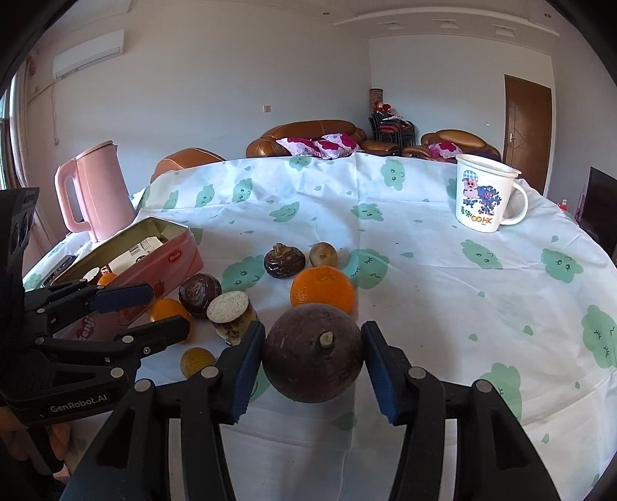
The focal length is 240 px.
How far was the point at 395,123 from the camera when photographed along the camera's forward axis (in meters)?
3.34

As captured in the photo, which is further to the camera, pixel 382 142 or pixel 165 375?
pixel 382 142

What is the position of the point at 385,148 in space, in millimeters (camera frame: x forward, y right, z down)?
(3101, 1107, -1744)

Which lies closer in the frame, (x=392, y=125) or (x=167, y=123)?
(x=167, y=123)

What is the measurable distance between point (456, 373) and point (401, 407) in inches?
3.69

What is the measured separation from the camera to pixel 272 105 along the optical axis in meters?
2.55

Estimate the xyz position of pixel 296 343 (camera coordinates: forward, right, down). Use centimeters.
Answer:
(9.5, -0.6, 3.2)

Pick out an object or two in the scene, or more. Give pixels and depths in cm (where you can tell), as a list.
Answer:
- small yellow fruit (197, 360): 12.9 cm
- white cartoon mug (487, 195): 23.9 cm
- large dark brown round fruit (312, 353): 9.1 cm
- pink kettle (94, 193)

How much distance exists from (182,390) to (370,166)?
420 mm

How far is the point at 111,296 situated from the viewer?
0.433ft

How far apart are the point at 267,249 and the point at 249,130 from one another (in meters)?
2.86

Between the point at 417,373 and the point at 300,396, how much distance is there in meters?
0.05

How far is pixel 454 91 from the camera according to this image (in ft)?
8.56

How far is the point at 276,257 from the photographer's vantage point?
21.8cm

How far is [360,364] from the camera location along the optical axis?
100 millimetres

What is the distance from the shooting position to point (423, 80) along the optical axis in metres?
2.88

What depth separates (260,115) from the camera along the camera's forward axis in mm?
2501

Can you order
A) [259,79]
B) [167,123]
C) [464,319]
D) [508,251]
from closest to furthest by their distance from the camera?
1. [464,319]
2. [508,251]
3. [167,123]
4. [259,79]
